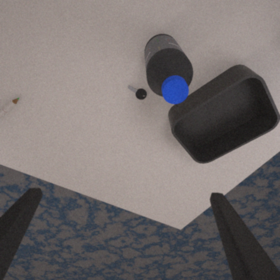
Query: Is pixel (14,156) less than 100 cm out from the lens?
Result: yep
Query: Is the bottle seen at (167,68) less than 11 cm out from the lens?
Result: nope
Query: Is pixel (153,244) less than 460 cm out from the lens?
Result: yep
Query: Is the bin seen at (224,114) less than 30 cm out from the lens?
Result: nope
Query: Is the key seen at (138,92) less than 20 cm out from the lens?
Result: nope
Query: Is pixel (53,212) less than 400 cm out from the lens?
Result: yep
